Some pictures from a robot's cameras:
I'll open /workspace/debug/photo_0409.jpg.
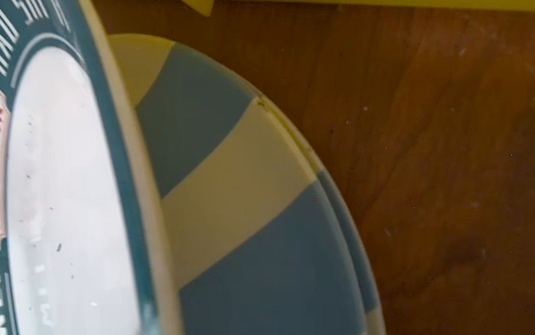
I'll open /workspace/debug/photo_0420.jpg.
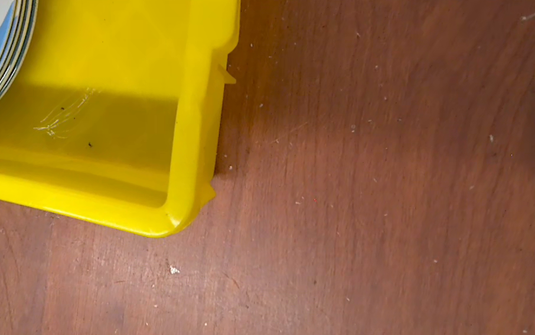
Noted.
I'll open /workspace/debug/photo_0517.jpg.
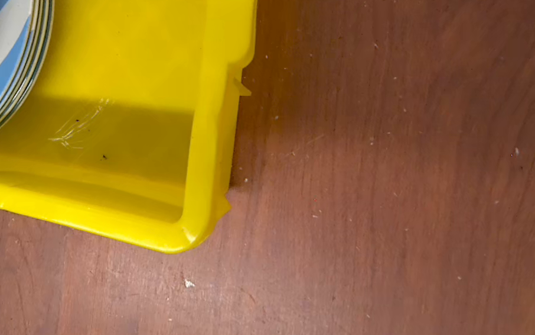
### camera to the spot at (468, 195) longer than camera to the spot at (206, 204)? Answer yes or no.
yes

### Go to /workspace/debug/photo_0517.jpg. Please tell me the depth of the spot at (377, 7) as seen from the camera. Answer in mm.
248 millimetres

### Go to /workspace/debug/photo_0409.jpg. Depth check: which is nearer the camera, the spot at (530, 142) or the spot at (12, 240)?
the spot at (530, 142)

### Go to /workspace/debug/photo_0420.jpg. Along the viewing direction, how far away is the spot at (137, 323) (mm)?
276 millimetres

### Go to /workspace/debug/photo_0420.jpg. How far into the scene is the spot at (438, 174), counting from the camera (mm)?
251 millimetres

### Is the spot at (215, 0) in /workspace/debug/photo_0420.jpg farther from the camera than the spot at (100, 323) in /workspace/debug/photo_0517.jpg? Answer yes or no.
no

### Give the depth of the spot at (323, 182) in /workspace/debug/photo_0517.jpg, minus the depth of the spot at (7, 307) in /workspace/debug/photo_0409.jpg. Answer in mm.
90 millimetres

